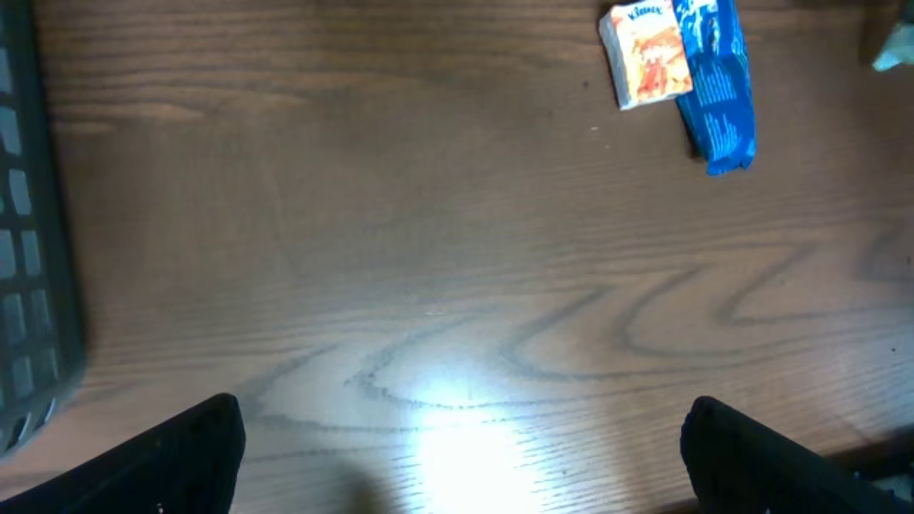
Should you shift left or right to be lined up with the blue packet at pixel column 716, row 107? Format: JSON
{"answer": "right"}
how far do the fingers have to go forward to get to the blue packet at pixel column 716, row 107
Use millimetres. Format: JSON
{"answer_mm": 310}
